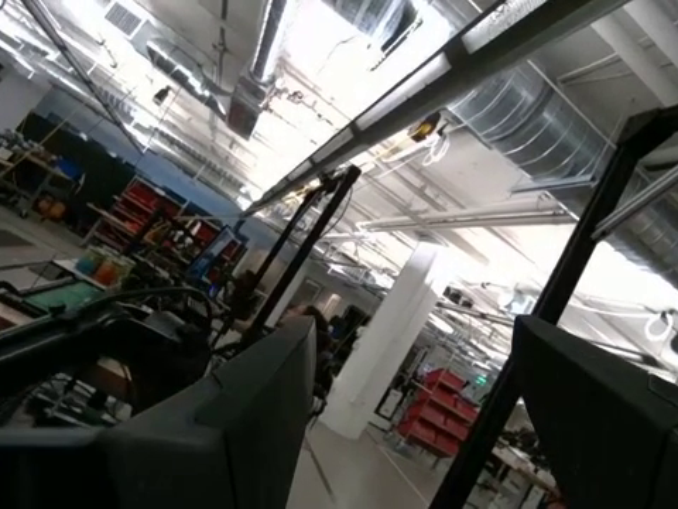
Ranking the spot at (119,69) and the spot at (99,313) by distance from the camera, which comes out farther?
(a) the spot at (99,313) (b) the spot at (119,69)
b
Work out how far the spot at (328,150) is from the camera's viewpoint.
(a) 7.0 m (b) 3.4 m
b
What's the depth to the spot at (555,221)?
(a) 15.3 m (b) 7.0 m (c) 33.3 m (d) 3.2 m
d
Please report the distance between the lens and the spot at (431,27).
(a) 1.3 m (b) 2.2 m
b
Which has the lower depth value, the spot at (339,249) or the spot at (619,392)?
(a) the spot at (619,392) (b) the spot at (339,249)
a
Judging from the image, how far is the spot at (328,150) from the spot at (431,27)?
(a) 2.9 m (b) 1.9 m (c) 4.2 m (d) 1.3 m
d
